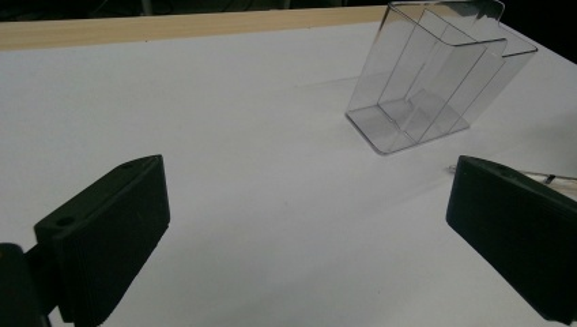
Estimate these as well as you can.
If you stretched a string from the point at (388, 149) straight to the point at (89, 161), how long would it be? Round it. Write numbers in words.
Twenty-three centimetres.
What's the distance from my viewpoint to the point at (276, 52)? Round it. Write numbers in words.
Thirty-three centimetres.
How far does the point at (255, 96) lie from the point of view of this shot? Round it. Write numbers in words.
Twenty-eight centimetres.
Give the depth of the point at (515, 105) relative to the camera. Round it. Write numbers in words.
Thirty-five centimetres.
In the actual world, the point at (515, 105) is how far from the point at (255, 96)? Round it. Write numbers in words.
Thirty-one centimetres.
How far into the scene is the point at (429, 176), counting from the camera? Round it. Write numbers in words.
Twenty-four centimetres.
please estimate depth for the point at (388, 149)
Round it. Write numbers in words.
Twenty-five centimetres.
